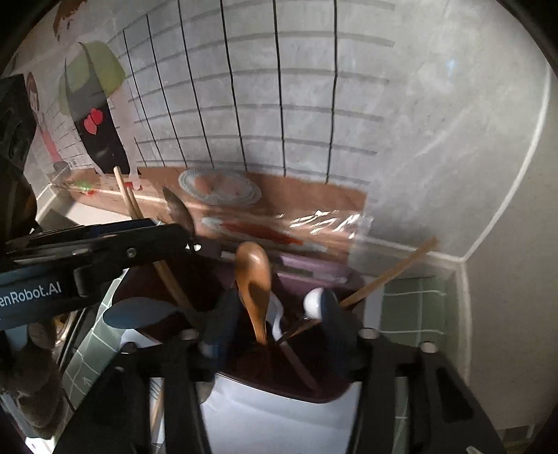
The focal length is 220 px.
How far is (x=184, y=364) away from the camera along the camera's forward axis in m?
0.06

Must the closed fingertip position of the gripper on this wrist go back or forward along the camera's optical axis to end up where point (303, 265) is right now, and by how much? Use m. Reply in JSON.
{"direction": "forward", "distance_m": 0.022}

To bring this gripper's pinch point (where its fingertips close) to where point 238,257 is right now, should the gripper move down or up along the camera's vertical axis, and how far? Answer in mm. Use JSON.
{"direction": "up", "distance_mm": 22}

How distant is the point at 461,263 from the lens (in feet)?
0.61

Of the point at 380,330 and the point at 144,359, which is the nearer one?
the point at 144,359

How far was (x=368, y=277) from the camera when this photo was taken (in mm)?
247

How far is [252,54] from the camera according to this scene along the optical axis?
11.5 cm

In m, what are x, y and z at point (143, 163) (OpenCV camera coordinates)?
(-0.189, -0.103, 0.247)

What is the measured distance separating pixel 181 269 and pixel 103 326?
0.593ft

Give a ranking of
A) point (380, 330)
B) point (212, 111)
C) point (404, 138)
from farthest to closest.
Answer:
1. point (380, 330)
2. point (212, 111)
3. point (404, 138)

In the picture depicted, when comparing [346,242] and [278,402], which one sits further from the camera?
[346,242]

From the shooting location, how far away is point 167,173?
247 mm

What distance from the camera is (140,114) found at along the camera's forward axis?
0.18 m

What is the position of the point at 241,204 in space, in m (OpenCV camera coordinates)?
(-0.044, -0.038, 0.249)

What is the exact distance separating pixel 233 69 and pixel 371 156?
0.13 meters

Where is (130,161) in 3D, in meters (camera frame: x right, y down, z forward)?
(-0.221, -0.112, 0.251)

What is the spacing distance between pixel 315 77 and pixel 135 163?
0.27m

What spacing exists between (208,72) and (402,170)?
0.595ft

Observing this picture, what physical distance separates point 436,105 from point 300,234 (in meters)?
0.19

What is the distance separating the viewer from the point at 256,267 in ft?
0.47

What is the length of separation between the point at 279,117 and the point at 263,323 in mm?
162

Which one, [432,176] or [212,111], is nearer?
[432,176]

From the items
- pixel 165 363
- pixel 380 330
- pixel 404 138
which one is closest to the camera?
pixel 165 363

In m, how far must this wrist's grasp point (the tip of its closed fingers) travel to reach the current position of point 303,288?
0.03

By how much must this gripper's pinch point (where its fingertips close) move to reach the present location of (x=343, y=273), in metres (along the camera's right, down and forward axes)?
(0.045, -0.011, 0.015)

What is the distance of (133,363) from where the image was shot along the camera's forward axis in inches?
2.32

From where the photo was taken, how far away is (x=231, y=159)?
202 mm
